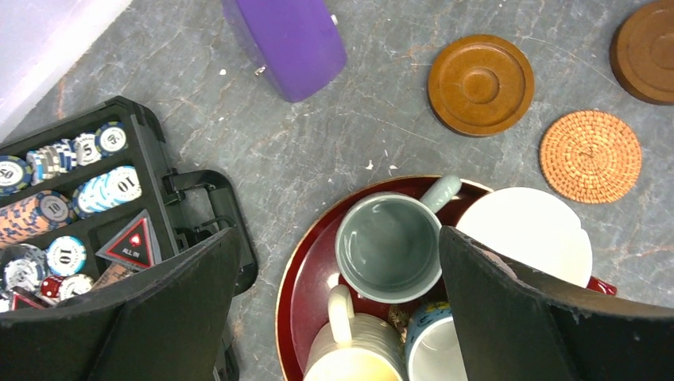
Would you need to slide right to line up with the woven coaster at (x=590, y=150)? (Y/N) Y.
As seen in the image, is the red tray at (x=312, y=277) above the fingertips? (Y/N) N.
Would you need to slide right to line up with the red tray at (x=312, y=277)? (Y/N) N.
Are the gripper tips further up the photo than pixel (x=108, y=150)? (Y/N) N.
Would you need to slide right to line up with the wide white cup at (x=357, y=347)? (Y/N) Y.
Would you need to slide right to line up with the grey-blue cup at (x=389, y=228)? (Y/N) Y.
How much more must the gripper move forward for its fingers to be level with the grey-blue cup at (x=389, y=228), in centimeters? Looking down the gripper's axis, the fingertips are behind the grey-blue cup at (x=389, y=228) by 11.9 centimeters.
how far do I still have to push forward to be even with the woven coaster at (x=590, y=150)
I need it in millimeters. The along-axis distance from the fingertips to the woven coaster at (x=590, y=150) works out to 175 millimeters.
